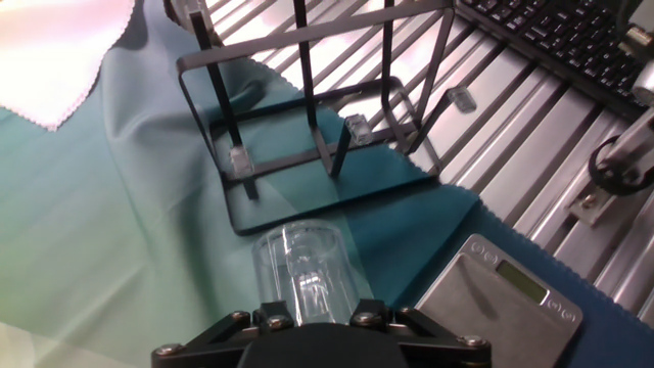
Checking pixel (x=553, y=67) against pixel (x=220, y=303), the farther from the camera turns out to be pixel (x=553, y=67).
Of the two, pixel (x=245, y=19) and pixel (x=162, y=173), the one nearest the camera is pixel (x=162, y=173).
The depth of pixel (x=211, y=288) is 385 millimeters.
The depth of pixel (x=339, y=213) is 418 millimeters.
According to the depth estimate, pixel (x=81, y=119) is 469 millimeters from the camera.
